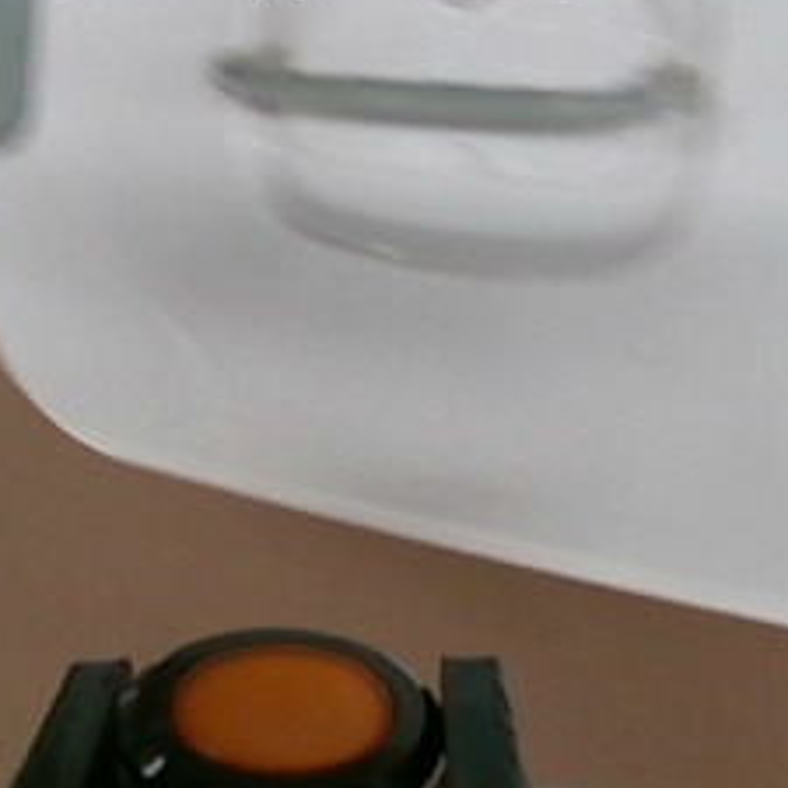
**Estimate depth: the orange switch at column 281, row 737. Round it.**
Approx. 0.14 m

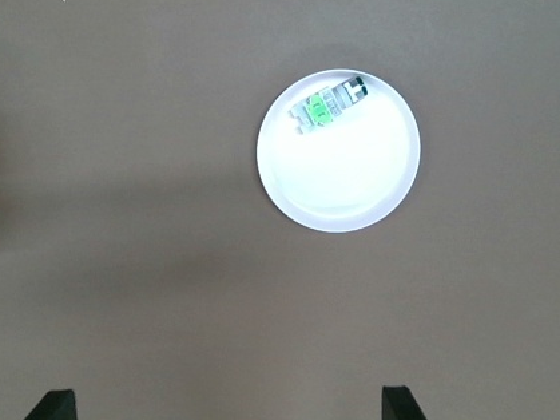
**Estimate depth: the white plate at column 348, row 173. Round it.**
Approx. 0.60 m

